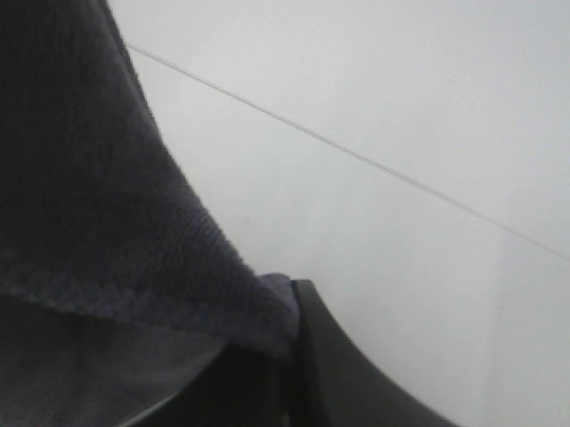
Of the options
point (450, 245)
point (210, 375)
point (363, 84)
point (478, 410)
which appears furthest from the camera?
point (363, 84)

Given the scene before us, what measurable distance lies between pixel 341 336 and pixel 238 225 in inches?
8.00

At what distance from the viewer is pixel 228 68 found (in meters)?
0.36

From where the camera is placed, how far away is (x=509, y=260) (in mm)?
334

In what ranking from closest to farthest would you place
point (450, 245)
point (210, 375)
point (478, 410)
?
1. point (210, 375)
2. point (478, 410)
3. point (450, 245)

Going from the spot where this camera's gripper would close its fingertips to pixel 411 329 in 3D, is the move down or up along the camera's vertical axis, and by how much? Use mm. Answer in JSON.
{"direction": "down", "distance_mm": 52}

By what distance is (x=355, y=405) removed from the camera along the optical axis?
6.5cm

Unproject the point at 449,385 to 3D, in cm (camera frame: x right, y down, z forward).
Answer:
(9.9, 11.3, 27.1)

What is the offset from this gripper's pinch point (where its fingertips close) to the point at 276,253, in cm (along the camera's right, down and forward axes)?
(-0.6, 0.5, 16.5)

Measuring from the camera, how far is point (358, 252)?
302 millimetres

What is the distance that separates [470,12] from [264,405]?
0.54m

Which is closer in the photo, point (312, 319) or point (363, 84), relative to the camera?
point (312, 319)

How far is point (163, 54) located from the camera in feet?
1.15

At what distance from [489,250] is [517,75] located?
22.8cm

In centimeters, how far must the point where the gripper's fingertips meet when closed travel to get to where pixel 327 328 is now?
3.1

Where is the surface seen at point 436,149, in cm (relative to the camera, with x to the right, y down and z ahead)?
(12.7, -4.1, 37.4)

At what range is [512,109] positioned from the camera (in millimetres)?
430

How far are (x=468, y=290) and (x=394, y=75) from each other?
0.21 meters

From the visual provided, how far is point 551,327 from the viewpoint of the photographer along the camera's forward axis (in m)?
0.31

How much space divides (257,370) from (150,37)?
0.34 metres

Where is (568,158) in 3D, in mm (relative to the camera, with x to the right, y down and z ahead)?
(259, -36, 412)

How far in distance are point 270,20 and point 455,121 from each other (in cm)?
19.0

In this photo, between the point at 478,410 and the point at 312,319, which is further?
the point at 478,410

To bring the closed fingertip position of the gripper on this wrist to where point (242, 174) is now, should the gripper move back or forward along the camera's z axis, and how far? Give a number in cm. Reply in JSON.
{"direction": "forward", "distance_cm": 18.9}

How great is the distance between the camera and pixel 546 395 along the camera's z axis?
28.5 centimetres

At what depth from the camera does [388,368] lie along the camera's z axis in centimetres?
26.4

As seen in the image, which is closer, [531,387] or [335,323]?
[335,323]
